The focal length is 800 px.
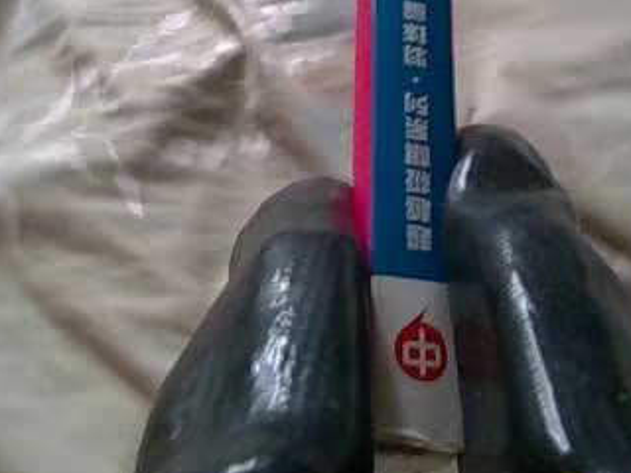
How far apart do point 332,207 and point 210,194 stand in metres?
0.26

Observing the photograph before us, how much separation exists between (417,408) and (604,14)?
0.29m

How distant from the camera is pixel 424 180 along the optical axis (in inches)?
3.39

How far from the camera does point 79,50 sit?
40.2 centimetres

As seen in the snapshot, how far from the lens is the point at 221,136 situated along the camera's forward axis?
350mm

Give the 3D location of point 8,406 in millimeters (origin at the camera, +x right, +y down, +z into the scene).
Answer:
(-117, 64, 319)

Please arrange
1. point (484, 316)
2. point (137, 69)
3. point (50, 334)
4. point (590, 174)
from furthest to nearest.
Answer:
point (137, 69), point (50, 334), point (590, 174), point (484, 316)

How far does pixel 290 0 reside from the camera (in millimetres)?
369

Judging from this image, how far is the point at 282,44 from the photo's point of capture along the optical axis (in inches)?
14.09

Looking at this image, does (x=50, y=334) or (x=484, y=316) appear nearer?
(x=484, y=316)

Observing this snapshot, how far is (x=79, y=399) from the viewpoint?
0.31m

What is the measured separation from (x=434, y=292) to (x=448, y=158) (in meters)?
0.02

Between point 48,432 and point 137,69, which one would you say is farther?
point 137,69

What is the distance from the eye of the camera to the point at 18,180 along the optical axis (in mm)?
368

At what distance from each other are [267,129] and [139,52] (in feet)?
0.29

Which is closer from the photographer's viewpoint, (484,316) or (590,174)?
(484,316)

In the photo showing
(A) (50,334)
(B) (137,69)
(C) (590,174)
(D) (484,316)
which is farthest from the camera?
(B) (137,69)

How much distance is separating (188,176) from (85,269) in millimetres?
57

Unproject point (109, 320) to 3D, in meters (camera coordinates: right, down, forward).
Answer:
(-0.082, 0.032, 0.326)

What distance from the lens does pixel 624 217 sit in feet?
0.89

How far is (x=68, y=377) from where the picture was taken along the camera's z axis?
319 mm

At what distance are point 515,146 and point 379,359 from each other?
0.096 ft

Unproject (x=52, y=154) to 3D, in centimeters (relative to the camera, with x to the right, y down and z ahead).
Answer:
(-12.2, -3.8, 36.9)
